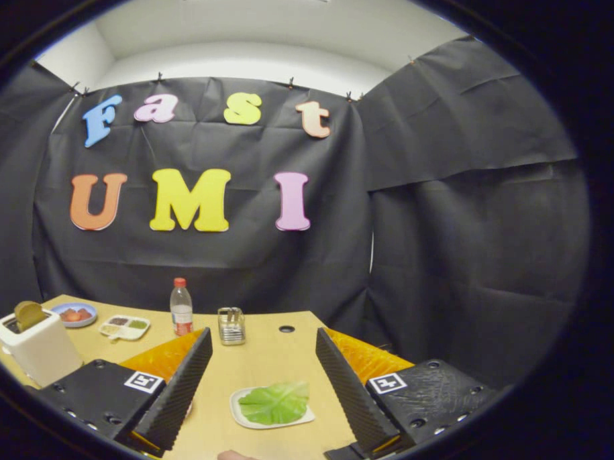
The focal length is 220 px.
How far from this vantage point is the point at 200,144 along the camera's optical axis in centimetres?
84.7

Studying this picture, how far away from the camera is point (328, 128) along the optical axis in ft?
3.61

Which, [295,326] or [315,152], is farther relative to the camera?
[315,152]

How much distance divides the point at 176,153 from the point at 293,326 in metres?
0.97

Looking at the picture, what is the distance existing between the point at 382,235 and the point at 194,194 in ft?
2.94

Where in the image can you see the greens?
[275,401]

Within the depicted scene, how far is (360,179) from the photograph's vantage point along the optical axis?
1.10 m

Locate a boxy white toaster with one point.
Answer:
(41, 347)

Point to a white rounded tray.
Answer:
(237,412)

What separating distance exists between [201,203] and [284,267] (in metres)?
0.50

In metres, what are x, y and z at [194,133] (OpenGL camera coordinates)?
(-0.516, 0.540, -0.833)

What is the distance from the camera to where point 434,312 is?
0.68 meters

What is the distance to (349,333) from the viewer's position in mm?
1015

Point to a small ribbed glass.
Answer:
(231, 325)

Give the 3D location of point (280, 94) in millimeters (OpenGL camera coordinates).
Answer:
(-117, 913, -1023)

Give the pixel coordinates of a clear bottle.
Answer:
(181, 308)

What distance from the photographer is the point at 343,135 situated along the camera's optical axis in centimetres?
111.2

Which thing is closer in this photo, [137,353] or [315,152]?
[137,353]

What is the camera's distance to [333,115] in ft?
3.68

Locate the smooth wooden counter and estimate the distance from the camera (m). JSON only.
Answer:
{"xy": [267, 355], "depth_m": 0.486}

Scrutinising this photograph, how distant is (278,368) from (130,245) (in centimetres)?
81.7

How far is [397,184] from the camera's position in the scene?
938 millimetres

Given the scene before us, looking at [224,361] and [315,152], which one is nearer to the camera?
[224,361]
